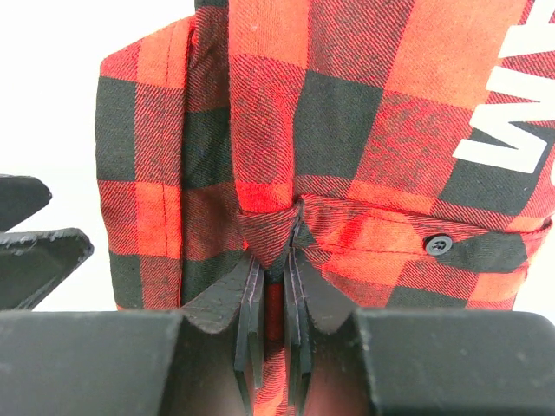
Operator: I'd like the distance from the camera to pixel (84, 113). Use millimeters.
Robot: Approximately 160 millimeters.
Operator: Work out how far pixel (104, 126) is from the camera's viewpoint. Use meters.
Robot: The camera is 0.127 meters from pixel (104, 126).
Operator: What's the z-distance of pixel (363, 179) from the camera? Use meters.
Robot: Around 0.140 meters.
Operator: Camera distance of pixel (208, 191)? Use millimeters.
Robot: Looks like 147 millimeters.
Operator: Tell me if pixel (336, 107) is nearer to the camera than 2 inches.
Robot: no
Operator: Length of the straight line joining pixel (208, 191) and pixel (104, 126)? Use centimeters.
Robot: It comes to 4.7 centimeters.
